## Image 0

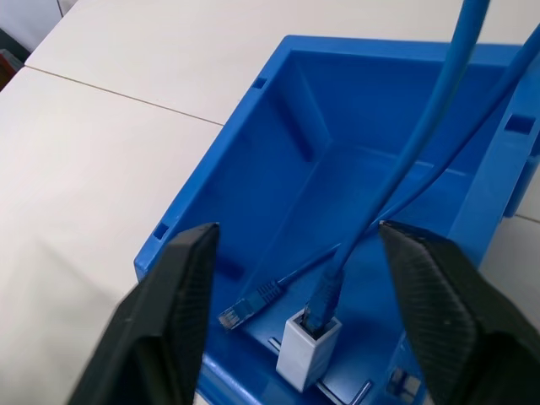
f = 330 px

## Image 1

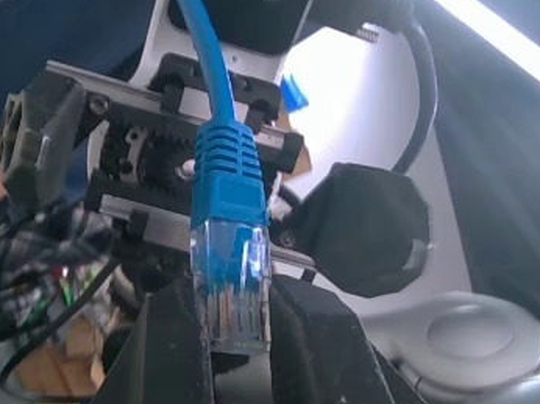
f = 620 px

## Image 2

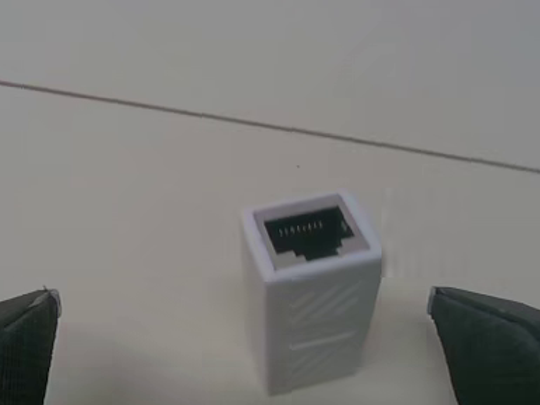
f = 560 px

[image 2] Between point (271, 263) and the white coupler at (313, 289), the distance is 0.8 cm.
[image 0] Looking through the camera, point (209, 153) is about 17.5 cm away.
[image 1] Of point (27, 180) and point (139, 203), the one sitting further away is point (139, 203).
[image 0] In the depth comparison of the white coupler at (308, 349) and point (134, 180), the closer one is the white coupler at (308, 349).
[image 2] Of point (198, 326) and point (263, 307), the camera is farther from point (198, 326).
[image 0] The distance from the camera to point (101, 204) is 32.7 cm.
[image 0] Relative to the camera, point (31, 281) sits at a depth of 32.4 cm.
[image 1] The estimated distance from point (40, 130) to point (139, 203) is 5.1 cm.
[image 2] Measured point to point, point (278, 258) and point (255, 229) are 0.7 cm apart.
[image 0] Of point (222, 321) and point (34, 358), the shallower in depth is point (222, 321).
